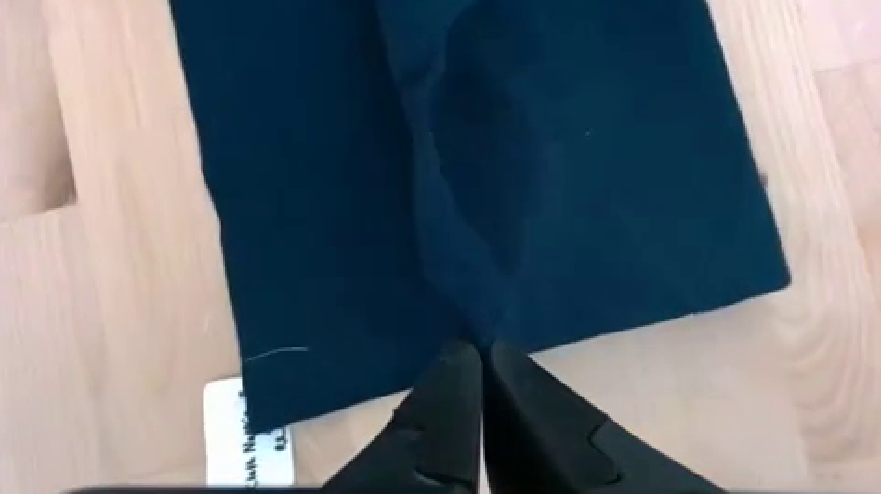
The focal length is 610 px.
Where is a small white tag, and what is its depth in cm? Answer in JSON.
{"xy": [249, 459], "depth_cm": 25.5}
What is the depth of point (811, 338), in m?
0.258
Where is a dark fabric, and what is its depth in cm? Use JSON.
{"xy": [482, 169], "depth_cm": 26.0}
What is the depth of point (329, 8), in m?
0.267
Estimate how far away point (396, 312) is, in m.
0.258
